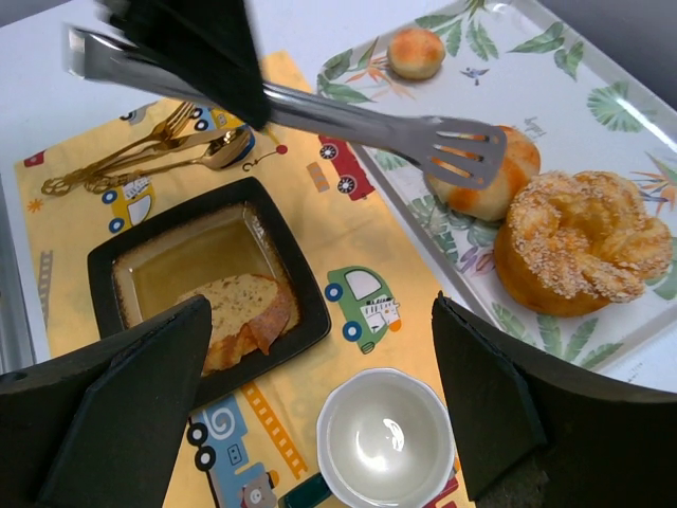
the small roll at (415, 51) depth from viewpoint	0.474 m.
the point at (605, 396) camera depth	0.064 m.
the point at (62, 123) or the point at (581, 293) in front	The point at (581, 293).
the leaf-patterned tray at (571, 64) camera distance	0.494 m.
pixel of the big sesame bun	(582, 238)
